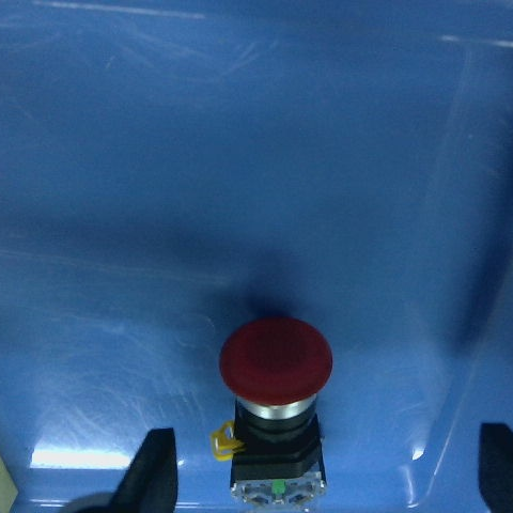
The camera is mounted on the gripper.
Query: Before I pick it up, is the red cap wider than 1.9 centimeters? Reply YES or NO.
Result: YES
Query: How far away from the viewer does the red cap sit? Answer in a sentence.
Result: The depth of the red cap is 16.8 centimeters.
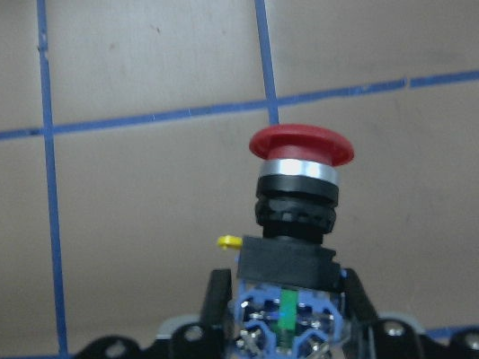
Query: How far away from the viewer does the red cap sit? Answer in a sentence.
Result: The depth of the red cap is 14.7 centimeters.
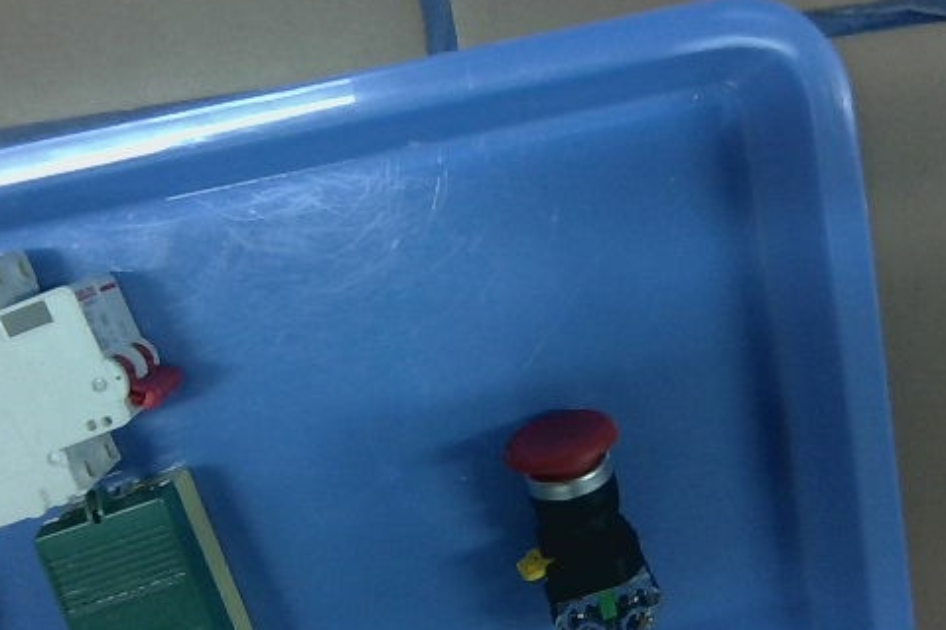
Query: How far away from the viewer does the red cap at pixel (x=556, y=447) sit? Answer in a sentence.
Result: The depth of the red cap at pixel (x=556, y=447) is 29.2 centimeters.
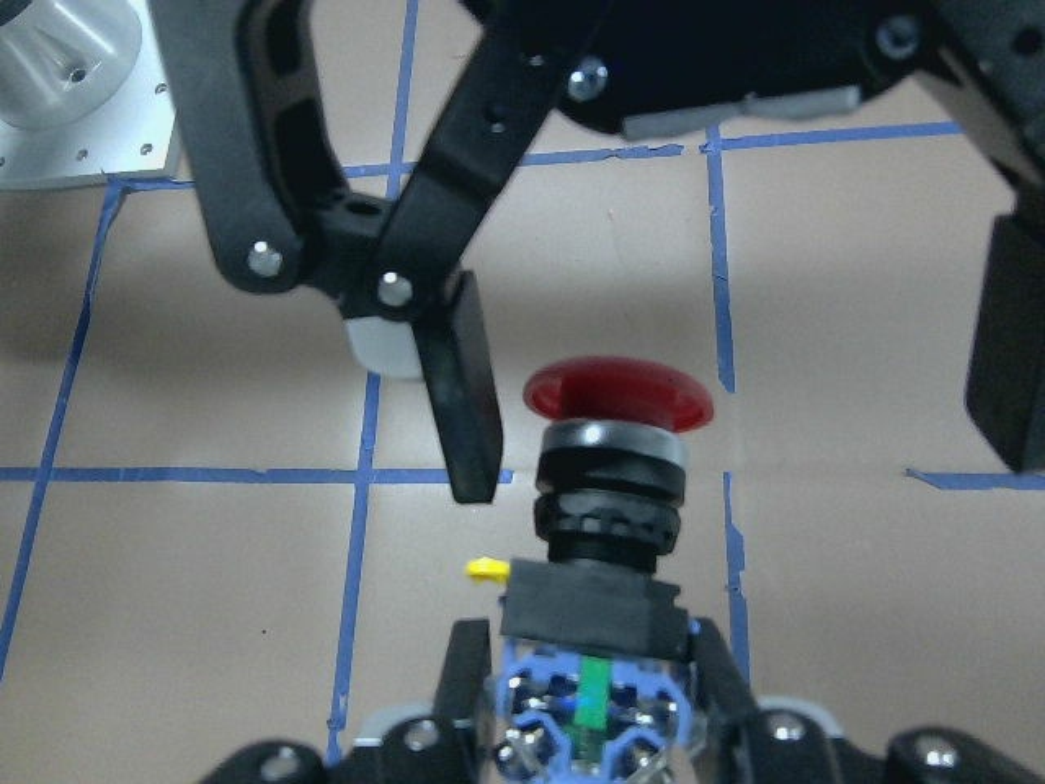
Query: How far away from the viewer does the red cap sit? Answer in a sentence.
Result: The depth of the red cap is 14.2 centimeters.
